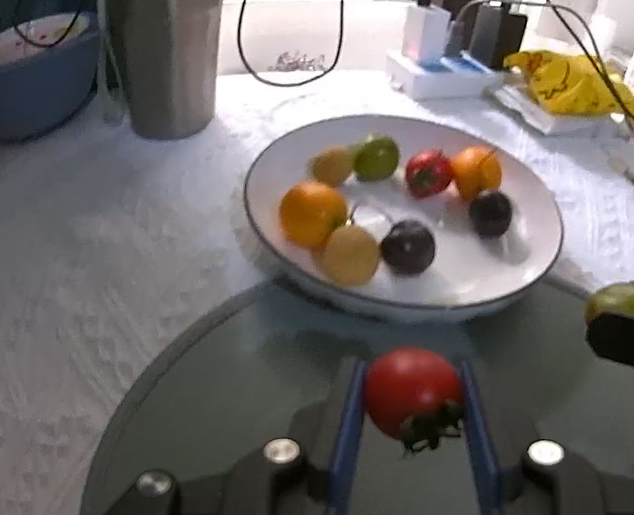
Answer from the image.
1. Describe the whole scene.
A gripper with blue-lined fingers holds a red tomato over a round grey surface, and a white plate with orange, green, red, yellowish and dark fruits sits just beyond it. The table is covered in a white textured cloth. Behind the plate are a metallic cylindrical container, a blue bowl, some plugs and cables, and a crumpled yellow item.
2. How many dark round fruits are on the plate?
There are two dark round fruits on the plate.
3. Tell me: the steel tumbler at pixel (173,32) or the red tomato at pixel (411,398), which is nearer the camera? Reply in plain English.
Of the steel tumbler at pixel (173,32) and the red tomato at pixel (411,398), the camera is closer to the red tomato.
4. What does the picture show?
A gripper holds a small red tomato in front of a white plate of small, colourful fruits.
